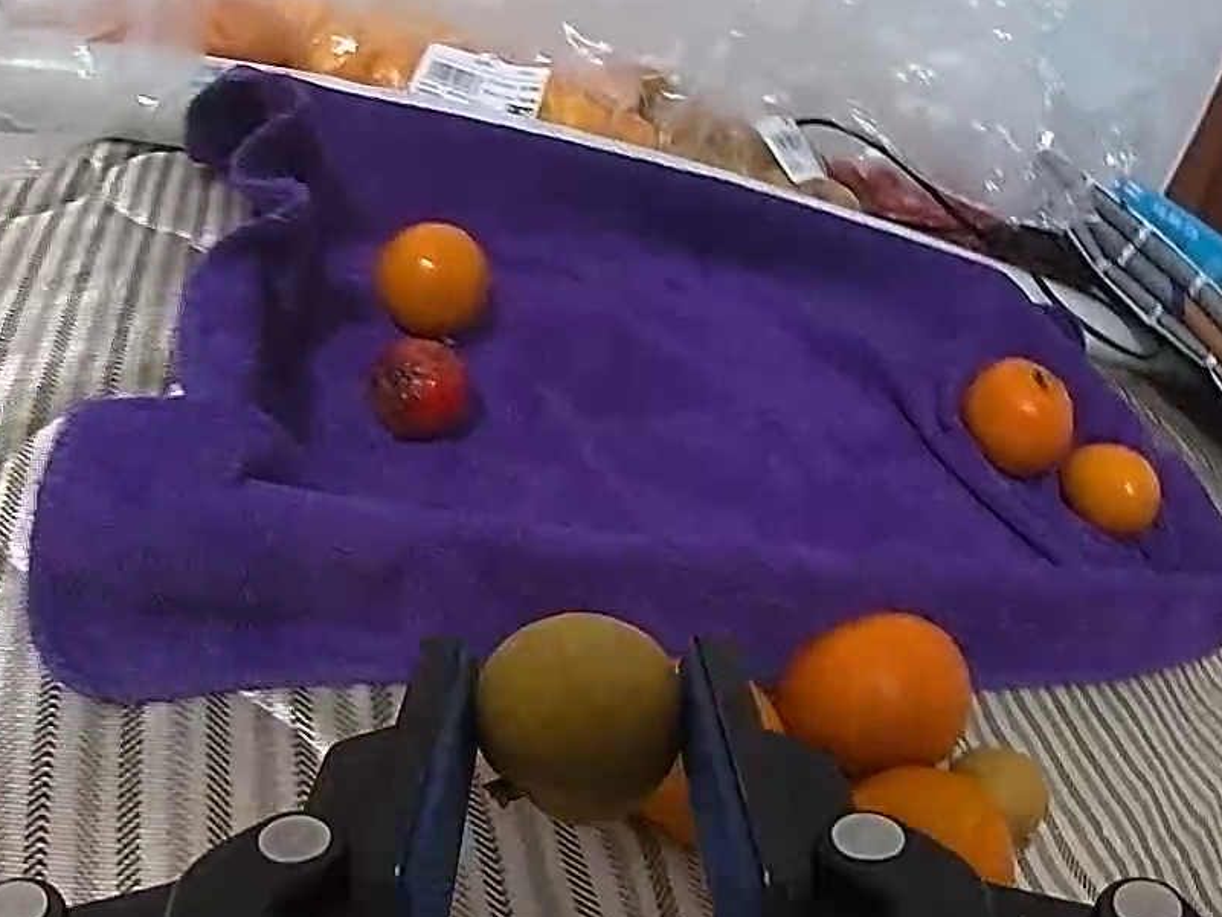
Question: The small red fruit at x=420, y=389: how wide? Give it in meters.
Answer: About 0.024 meters.

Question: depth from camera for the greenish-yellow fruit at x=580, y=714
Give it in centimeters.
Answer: Somewhere near 10.8 centimeters.

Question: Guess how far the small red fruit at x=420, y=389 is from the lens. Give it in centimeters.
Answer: Estimated at 22.1 centimeters.

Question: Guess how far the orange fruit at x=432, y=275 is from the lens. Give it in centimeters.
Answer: Around 25.1 centimeters.

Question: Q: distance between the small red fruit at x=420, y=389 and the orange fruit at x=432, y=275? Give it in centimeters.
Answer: They're about 4.4 centimeters apart.

